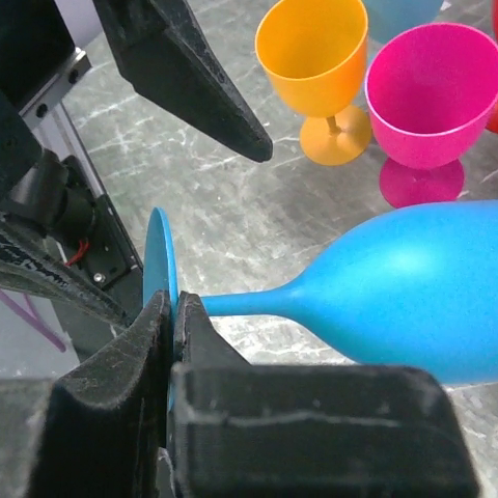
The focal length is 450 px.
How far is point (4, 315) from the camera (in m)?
0.593
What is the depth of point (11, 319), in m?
0.587
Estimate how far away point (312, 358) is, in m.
0.431
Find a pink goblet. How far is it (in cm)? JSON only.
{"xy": [436, 72], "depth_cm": 33.1}
